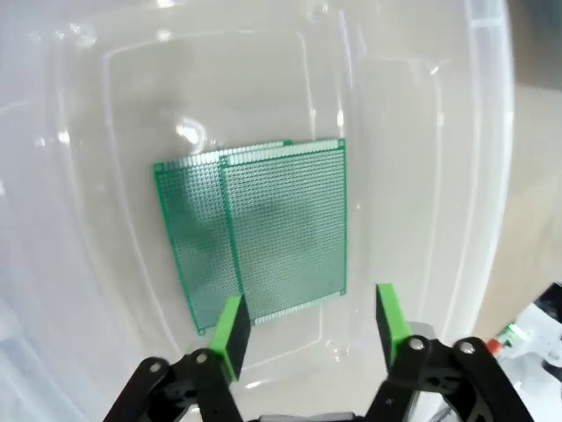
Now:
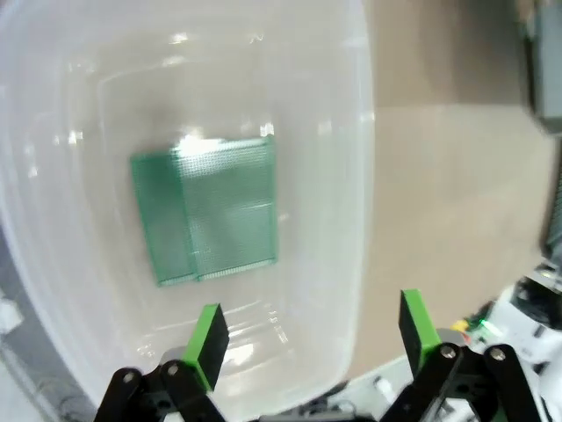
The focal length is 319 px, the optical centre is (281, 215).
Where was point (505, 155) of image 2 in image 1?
[553, 157]
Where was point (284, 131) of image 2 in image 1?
[364, 130]
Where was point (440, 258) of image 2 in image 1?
[494, 270]
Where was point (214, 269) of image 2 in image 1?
[269, 309]
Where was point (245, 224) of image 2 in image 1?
[310, 251]
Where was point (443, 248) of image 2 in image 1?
[498, 259]
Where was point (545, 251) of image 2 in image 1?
out of view
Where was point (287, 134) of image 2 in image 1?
[367, 134]
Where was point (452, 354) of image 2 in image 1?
on the gripper
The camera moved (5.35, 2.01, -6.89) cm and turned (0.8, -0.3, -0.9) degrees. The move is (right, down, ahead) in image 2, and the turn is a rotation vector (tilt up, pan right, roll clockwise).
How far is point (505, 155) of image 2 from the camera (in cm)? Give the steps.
In image 1: (553, 157)
Lens distortion: too large to triangulate
Estimated depth ≈ 41.1 cm
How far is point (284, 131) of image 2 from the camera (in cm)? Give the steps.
In image 1: (364, 130)
Lens distortion: small
With the camera's turn undone = (364, 130) rotated by (-0.8, 0.3, 0.9) degrees = (367, 136)
Parallax in x = 367 - 284 = 83 px
Pixels from centre = 367 - 281 = 86 px
Depth = (focal length × move right - pixels from centre × move ahead) / parallax = (319 × 5.35 - 86 × (-6.89)) / 83 = (1706.65 - (-592.54)) / 83 = 2299.19 / 83 = 27.7 cm
